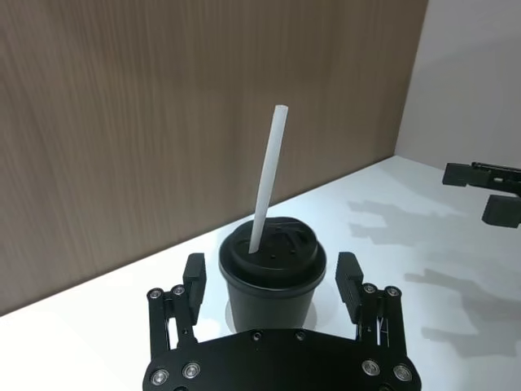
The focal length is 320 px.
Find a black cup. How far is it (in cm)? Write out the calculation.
Pixel: (272, 281)
Endpoints: (224, 277), (324, 270)
Size in the image = √((324 − 224)² + (277 − 270)²) = 100 px
True size ≈ 7.9 cm
Depth = focal length × true size ÷ size in the image = 320 × 7.9 ÷ 100 = 25.3 cm
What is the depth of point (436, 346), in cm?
30.5
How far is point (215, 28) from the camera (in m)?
0.356
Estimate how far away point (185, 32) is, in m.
0.335
